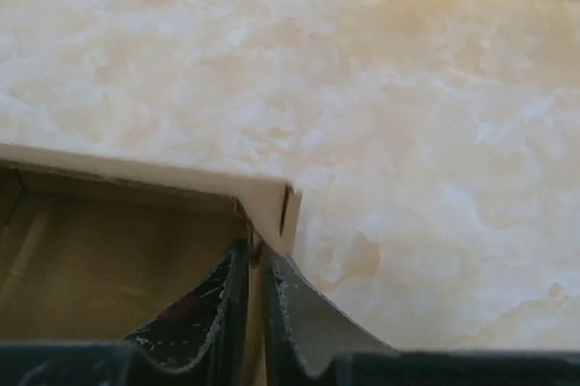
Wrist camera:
lateral correction for the plain brown cardboard box @ (67, 246) = 3.2 inches to the left
jaw tips to the plain brown cardboard box @ (67, 246) forward along the gripper's pointing direction = 1.4 inches
